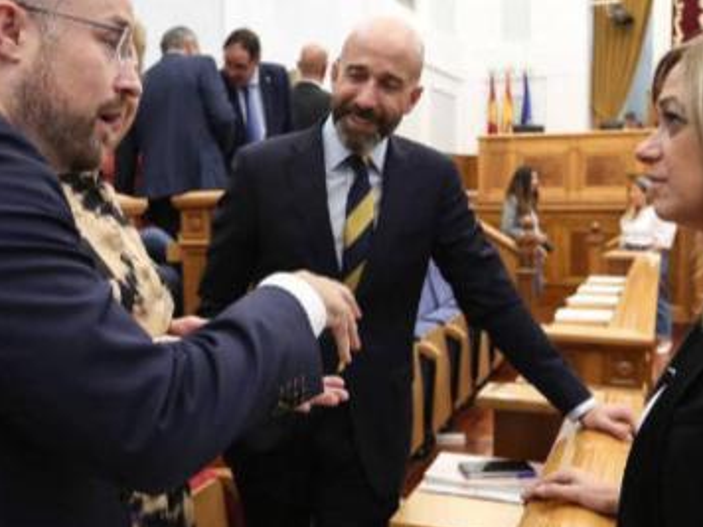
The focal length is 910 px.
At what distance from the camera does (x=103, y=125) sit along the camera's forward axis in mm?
1050

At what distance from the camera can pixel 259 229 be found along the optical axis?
71.7 inches

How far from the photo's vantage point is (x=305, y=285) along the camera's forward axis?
1007 millimetres

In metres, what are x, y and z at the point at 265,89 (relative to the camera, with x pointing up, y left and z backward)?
(0.92, 0.46, -4.90)

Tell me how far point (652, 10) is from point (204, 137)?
8869 millimetres

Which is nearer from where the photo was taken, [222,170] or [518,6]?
[222,170]

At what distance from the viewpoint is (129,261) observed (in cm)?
126

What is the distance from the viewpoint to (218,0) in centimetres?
731

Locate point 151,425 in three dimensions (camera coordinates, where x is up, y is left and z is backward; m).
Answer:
(-0.14, 0.18, -0.80)

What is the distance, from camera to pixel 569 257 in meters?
8.79

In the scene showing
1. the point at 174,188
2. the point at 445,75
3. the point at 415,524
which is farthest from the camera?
the point at 445,75

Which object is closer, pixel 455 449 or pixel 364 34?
pixel 364 34

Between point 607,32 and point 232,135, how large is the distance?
8.72 meters

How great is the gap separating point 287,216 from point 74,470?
947 mm

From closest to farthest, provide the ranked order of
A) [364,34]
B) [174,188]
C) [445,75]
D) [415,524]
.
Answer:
[415,524], [364,34], [174,188], [445,75]

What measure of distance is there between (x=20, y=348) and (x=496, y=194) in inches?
342

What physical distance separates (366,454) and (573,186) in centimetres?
760

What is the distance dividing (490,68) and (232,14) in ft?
17.4

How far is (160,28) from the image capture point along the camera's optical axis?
21.7 feet

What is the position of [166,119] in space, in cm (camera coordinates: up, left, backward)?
(65, 84, -418)

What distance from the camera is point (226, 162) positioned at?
14.7 feet

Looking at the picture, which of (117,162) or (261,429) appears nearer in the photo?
(261,429)

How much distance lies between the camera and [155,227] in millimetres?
4142
